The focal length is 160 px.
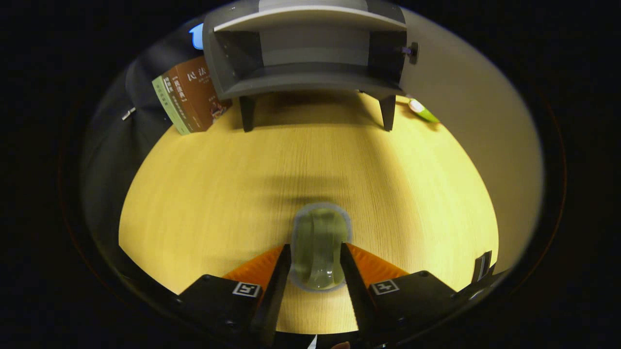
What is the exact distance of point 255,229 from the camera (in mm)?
182

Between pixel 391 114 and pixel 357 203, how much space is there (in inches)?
8.74

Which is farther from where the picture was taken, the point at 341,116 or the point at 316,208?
the point at 341,116

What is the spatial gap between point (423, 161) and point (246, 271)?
311mm

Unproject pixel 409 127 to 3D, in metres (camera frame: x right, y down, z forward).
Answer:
(0.219, -0.141, 0.302)

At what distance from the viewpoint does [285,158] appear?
0.828 feet

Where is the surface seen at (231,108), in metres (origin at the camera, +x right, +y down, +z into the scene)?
(-0.259, -0.261, 0.401)

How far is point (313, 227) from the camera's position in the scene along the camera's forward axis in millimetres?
165

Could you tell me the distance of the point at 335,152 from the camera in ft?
0.838

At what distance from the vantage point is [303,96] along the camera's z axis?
40.8cm

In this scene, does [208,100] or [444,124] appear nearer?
[444,124]

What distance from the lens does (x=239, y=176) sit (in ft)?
0.771

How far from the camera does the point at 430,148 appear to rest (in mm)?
260

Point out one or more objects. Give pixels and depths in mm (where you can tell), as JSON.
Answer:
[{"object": "book", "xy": [189, 96]}, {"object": "grey cabinet", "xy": [305, 77], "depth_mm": 225}]

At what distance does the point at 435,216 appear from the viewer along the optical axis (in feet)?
0.575

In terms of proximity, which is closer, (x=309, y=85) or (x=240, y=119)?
(x=309, y=85)

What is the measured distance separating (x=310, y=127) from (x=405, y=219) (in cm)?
25.3

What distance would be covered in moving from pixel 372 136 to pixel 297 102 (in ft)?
0.782
